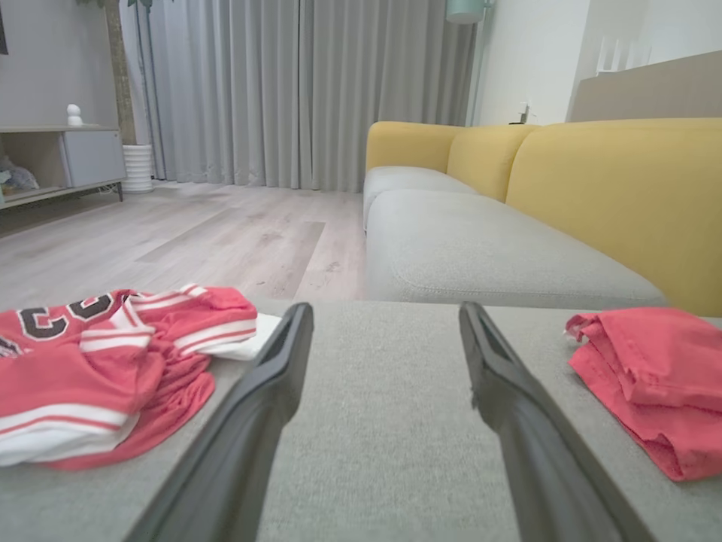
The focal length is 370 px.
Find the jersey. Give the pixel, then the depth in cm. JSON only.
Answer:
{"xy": [77, 377], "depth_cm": 24.9}

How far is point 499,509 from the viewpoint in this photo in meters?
0.200

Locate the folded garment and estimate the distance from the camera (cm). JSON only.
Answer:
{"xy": [692, 391], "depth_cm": 23.5}

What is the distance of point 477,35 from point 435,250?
344.5cm

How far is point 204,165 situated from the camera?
3.716 m

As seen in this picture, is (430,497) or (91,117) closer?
(430,497)

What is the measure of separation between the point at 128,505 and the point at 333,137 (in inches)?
146.66

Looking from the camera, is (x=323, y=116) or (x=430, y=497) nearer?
(x=430, y=497)

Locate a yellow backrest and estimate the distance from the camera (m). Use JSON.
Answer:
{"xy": [692, 211], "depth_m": 0.675}

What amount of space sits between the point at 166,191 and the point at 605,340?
3.530m

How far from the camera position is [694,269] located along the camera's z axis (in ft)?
2.153

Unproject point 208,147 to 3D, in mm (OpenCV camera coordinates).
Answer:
(-1460, -1190, 3663)

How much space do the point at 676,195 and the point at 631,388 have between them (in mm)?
702

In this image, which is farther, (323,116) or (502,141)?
(323,116)

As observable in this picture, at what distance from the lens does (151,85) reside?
3478mm

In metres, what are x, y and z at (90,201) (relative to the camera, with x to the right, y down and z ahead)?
(-1.898, -0.489, 2.674)

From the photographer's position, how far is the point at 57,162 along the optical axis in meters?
2.194

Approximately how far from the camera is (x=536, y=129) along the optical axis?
1501 millimetres

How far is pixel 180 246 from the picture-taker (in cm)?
185.5

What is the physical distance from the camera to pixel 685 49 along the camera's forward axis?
4.381ft
